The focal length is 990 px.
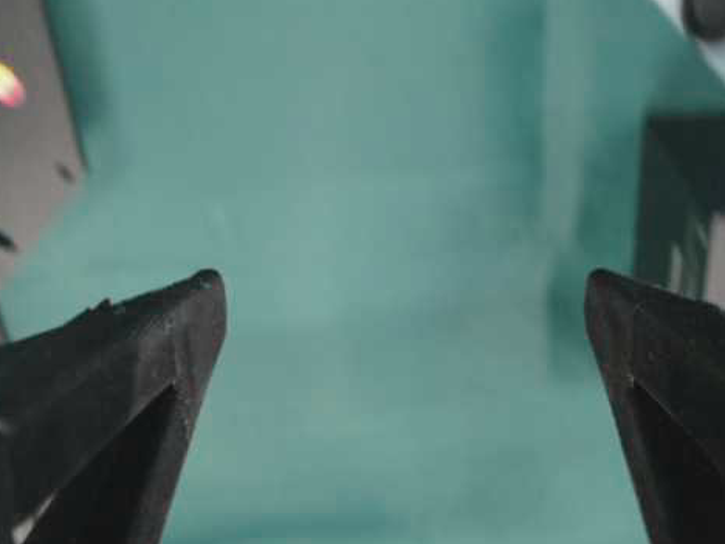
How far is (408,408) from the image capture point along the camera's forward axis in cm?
46.3

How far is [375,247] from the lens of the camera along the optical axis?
16.44 inches

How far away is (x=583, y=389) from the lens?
46.3cm

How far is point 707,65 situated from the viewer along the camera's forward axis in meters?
0.38

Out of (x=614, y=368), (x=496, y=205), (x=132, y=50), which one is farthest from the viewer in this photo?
(x=496, y=205)

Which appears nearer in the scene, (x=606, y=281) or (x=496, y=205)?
(x=606, y=281)

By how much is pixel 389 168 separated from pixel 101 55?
0.12 m

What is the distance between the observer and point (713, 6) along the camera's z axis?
0.871 feet

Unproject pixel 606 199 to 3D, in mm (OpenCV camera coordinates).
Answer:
(102, -31, 411)

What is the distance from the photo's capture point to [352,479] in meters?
0.48

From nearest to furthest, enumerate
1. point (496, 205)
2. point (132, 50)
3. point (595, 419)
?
point (132, 50) < point (496, 205) < point (595, 419)

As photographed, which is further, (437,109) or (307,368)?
(307,368)

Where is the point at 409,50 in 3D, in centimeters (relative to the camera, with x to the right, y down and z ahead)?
(1.8, -8.4, 37.4)

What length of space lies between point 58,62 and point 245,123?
7.2cm

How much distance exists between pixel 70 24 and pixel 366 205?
0.13 metres

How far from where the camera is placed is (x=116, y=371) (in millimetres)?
130

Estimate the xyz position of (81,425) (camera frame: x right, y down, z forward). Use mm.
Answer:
(-34, 18, 120)

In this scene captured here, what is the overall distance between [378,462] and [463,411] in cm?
5.0

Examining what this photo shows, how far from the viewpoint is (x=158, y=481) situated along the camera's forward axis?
14.6 cm

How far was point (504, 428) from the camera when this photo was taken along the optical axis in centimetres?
47.2

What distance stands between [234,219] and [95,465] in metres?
0.27

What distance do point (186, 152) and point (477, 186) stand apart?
0.388ft

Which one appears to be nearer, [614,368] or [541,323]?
[614,368]
